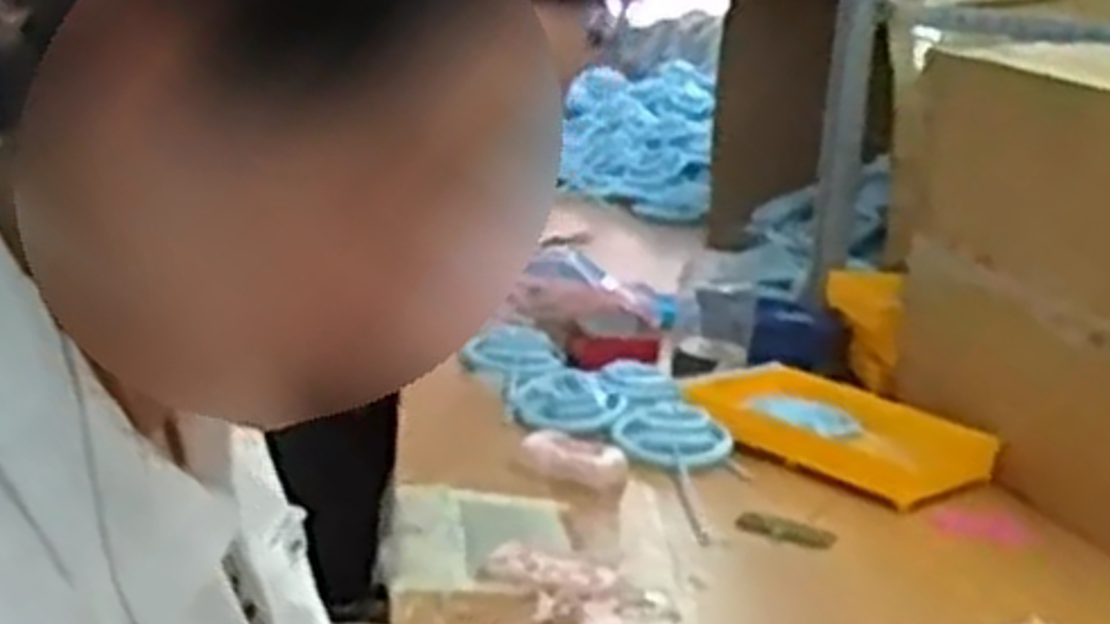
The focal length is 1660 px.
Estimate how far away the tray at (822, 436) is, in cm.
143.0
